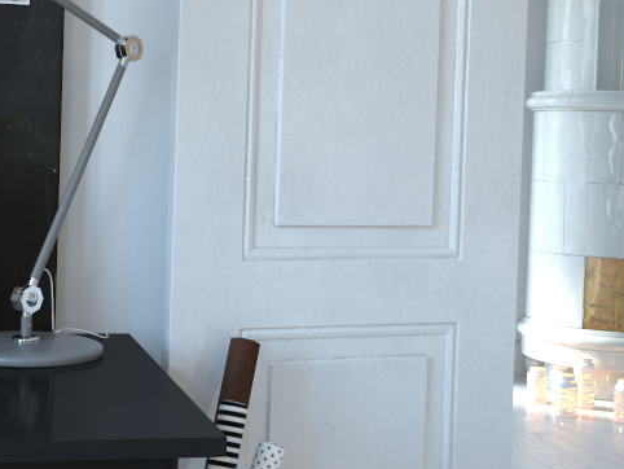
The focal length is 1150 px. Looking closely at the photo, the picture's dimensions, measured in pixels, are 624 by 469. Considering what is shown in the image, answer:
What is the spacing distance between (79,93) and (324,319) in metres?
0.56

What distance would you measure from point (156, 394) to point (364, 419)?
66cm

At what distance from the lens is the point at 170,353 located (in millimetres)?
1833

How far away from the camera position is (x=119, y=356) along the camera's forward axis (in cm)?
166

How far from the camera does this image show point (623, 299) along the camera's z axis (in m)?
5.11

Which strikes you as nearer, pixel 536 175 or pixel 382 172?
pixel 382 172

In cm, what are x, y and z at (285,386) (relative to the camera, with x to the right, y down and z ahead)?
(-5, 25, 193)

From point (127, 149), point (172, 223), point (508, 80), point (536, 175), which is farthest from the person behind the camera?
point (536, 175)

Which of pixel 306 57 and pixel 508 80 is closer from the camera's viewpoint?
pixel 306 57

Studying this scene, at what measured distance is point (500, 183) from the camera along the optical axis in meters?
2.10

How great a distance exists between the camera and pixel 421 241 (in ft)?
6.69

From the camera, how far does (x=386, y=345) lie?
2.03m

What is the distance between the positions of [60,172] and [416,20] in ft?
2.18

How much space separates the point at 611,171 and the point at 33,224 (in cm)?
366

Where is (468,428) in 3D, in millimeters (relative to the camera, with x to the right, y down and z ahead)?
(273, 341, 2107)

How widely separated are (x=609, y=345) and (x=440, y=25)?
3.34 metres

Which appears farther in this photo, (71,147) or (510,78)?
(510,78)

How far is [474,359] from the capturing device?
6.90 feet

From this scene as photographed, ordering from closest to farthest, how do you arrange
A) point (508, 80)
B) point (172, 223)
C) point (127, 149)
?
point (172, 223) < point (127, 149) < point (508, 80)

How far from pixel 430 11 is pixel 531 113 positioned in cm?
368

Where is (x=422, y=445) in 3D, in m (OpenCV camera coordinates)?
(0.19, 0.37, 2.07)

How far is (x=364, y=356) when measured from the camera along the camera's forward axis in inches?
79.0

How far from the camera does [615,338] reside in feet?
16.7
